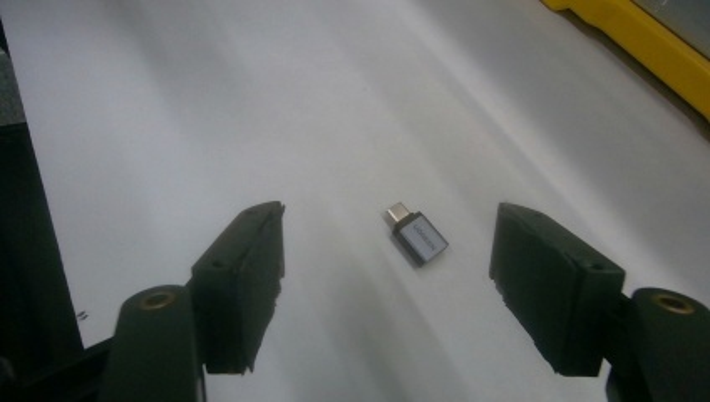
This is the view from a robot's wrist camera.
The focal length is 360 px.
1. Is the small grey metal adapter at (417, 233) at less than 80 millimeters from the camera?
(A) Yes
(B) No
B
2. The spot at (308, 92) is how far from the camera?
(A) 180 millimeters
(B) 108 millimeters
A
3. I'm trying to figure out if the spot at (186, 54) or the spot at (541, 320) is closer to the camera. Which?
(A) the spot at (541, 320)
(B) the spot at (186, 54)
A
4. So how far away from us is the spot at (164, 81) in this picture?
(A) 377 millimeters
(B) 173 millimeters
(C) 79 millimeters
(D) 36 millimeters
B
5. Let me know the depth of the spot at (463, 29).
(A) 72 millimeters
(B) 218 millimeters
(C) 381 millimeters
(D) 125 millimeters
B
